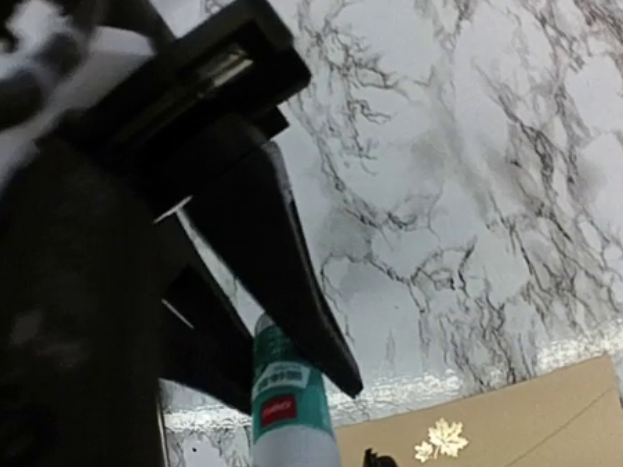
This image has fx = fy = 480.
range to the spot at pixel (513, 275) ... 26.3 cm
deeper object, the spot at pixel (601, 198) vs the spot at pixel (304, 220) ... the spot at pixel (304, 220)
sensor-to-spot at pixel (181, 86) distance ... 9.4 cm
